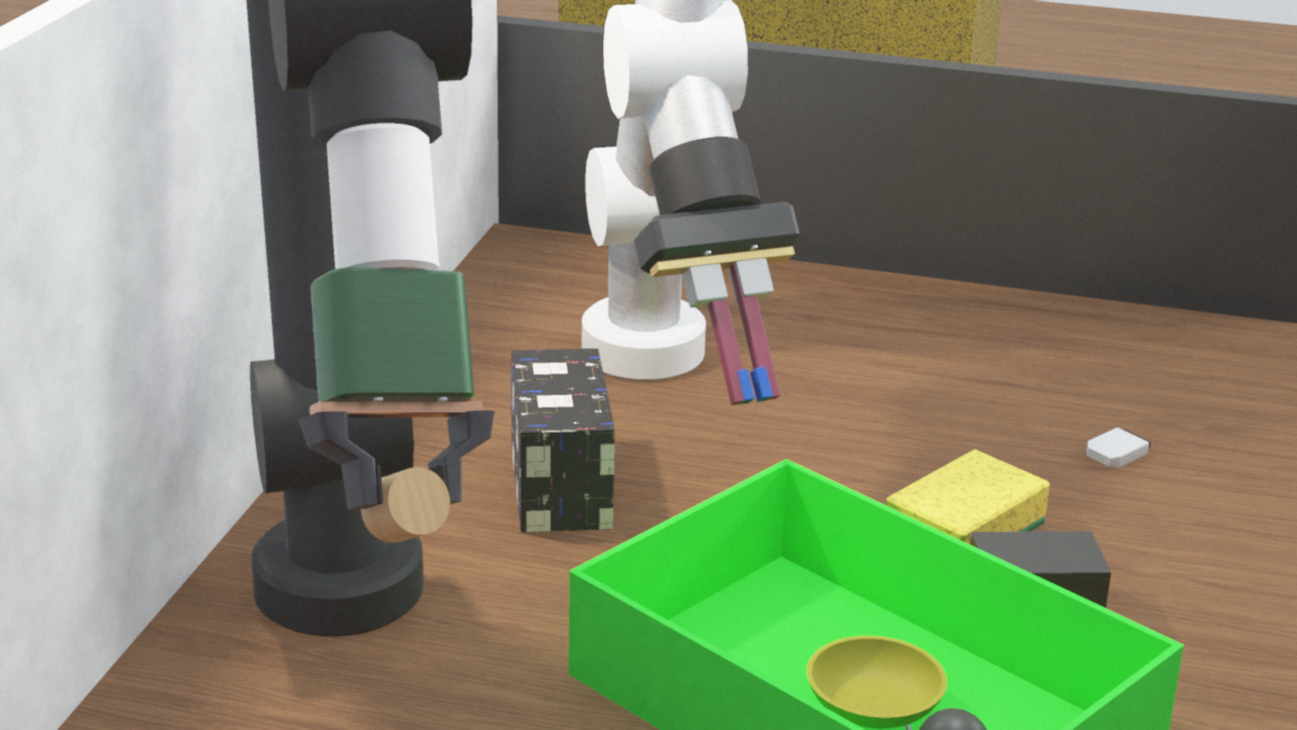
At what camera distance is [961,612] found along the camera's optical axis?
50.36 inches

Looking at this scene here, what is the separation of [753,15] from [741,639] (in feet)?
6.524

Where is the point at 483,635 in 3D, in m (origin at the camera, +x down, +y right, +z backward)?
(0.172, -0.105, -1.292)

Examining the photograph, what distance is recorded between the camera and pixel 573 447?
1.380 metres

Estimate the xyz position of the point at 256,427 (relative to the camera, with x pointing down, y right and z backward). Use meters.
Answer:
(0.039, -0.246, -1.278)

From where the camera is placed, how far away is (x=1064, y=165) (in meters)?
1.766

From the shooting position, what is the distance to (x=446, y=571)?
1.359 m

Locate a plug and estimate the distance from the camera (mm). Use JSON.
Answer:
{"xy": [1117, 447], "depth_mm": 1515}

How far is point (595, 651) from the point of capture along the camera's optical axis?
4.038ft

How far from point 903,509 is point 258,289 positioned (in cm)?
46.4

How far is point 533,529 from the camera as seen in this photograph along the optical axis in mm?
1405

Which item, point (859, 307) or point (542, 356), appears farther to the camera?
point (859, 307)

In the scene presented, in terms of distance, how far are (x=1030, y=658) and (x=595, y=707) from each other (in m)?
0.268

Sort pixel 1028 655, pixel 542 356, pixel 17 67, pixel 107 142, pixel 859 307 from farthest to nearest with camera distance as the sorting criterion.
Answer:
pixel 859 307
pixel 542 356
pixel 1028 655
pixel 107 142
pixel 17 67

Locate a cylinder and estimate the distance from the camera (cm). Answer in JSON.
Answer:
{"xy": [409, 506], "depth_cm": 96.2}

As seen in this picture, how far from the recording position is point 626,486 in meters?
1.466

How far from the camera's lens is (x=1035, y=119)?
1756 mm

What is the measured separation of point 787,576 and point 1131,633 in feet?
0.835

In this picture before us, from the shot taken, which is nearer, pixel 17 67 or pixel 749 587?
pixel 17 67
